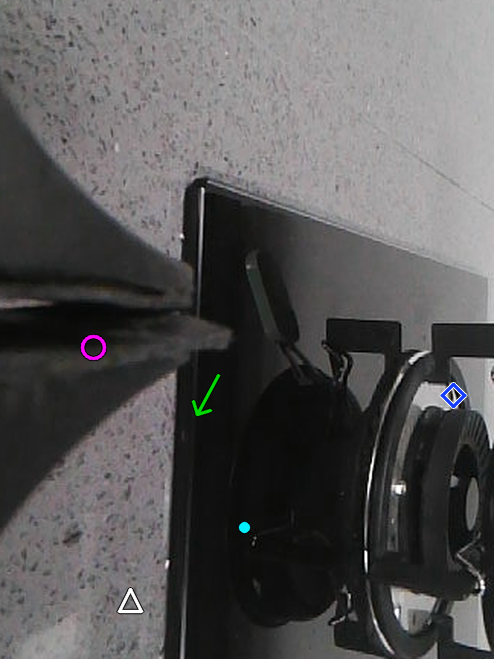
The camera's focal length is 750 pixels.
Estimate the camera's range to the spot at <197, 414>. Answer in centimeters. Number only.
25.3

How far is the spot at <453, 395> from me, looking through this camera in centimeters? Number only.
47.6

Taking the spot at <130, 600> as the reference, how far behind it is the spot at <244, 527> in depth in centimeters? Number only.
4.9

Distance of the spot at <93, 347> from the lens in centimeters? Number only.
9.2

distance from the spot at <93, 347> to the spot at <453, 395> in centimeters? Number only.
41.5

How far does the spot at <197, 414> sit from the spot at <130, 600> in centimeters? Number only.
6.0

